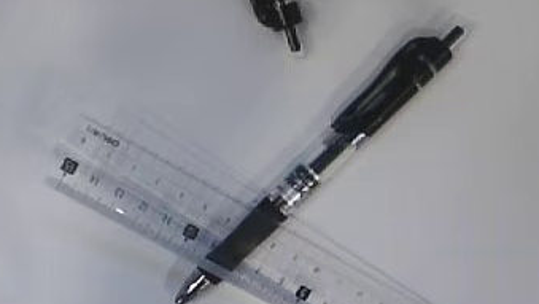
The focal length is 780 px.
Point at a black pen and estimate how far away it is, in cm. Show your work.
Pixel: (414, 66)
Edge pixels: (176, 303), (441, 38)
Apparent size = √((441 - 176)² + (303 - 38)²) = 375 px
Actual size ≈ 13.9 cm
Depth = focal length × actual size / apparent size = 780 × 13.9 / 375 = 28.9 cm
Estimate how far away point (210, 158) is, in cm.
29.8
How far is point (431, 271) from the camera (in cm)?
30.5
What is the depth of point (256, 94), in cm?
29.5
